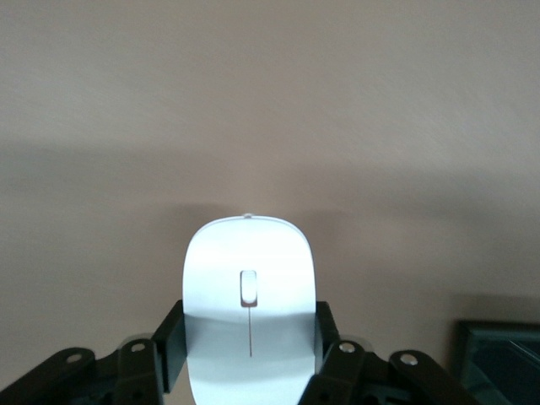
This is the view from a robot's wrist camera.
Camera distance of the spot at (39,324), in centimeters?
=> 21.3 centimeters.
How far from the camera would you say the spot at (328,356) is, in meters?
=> 0.109 meters.
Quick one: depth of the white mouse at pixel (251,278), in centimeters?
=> 14.0 centimeters.
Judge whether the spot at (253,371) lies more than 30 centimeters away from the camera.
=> No.
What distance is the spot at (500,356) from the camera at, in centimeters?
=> 21.4 centimeters.
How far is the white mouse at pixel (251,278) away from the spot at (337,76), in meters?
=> 0.129 meters.
